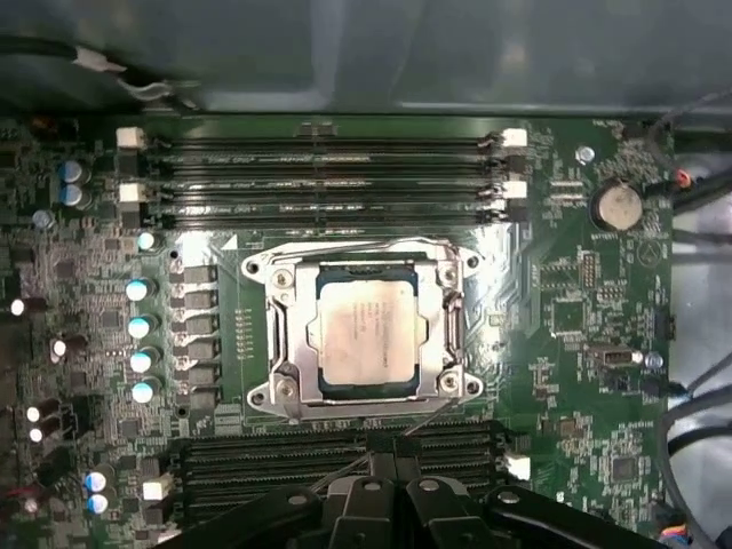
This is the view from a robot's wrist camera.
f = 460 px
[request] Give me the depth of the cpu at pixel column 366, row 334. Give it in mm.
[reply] Roughly 190 millimetres from the viewpoint.
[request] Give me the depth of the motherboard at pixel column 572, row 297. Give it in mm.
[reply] Roughly 207 millimetres from the viewpoint.
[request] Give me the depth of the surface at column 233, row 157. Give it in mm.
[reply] Roughly 187 millimetres from the viewpoint.
